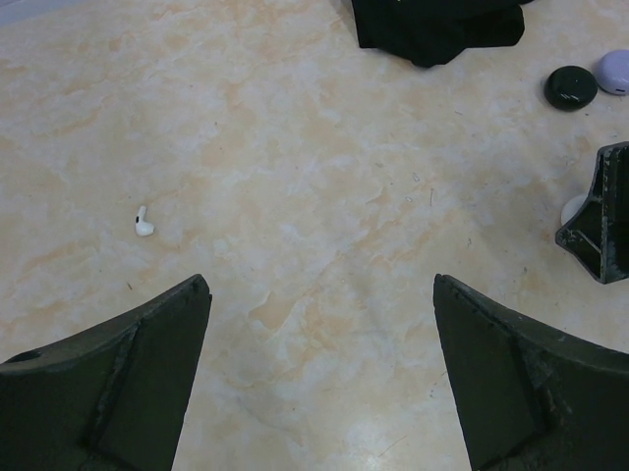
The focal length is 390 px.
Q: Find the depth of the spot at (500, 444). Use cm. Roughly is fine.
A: 9 cm
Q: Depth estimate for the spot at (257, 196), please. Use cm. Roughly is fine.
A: 38 cm
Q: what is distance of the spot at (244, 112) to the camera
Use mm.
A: 410 mm
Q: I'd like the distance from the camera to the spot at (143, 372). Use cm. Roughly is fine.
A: 9 cm
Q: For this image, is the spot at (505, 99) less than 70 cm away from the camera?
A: yep
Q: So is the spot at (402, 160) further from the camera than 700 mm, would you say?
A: nope
